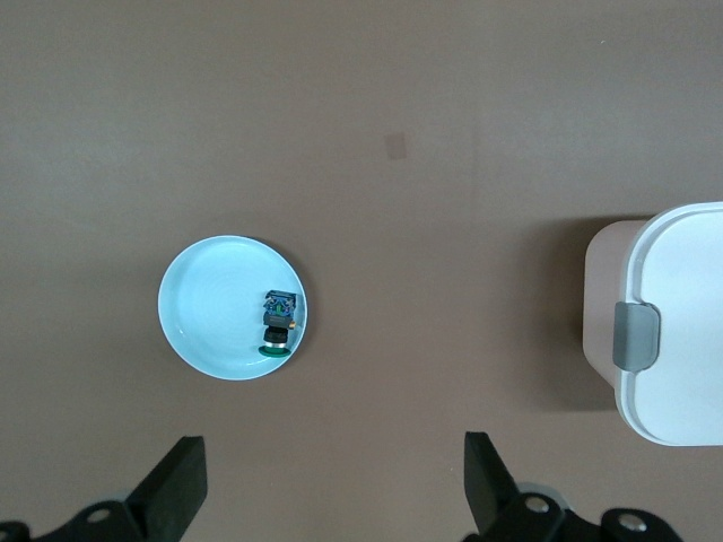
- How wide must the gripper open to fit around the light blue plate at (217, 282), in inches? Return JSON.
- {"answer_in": 7.2}
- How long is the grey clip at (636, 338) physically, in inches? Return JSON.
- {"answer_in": 2.5}
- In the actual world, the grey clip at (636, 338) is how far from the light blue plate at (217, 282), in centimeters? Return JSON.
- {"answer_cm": 46.4}
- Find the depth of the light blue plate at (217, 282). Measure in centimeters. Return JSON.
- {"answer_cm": 55.1}
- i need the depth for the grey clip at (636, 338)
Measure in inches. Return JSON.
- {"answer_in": 15.8}
